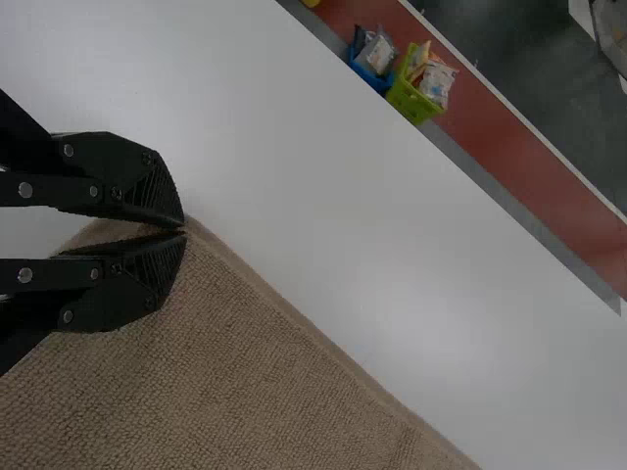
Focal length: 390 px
1. how far between point <319, 204> and point <108, 407>
A. 293 millimetres
B. 96 millimetres
C. 168 millimetres
D. 512 millimetres
C
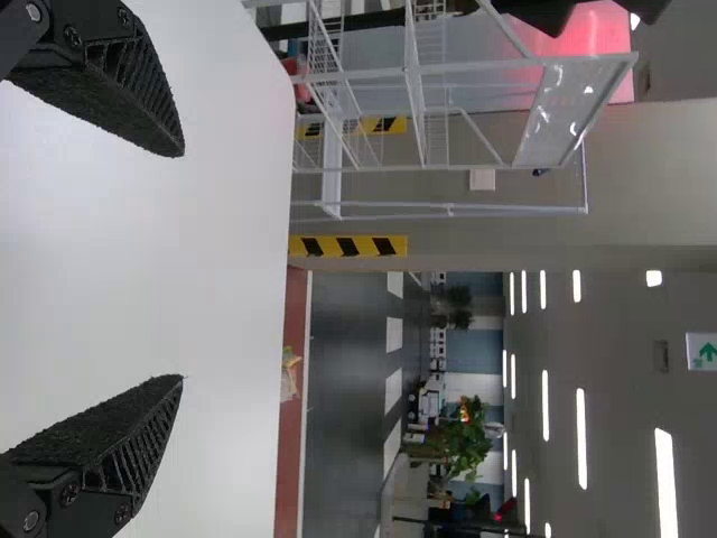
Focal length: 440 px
2. how far between point <281, 93> and point <316, 216>
A. 1653 millimetres
B. 3290 millimetres
C. 2332 millimetres
D. 1172 millimetres
A
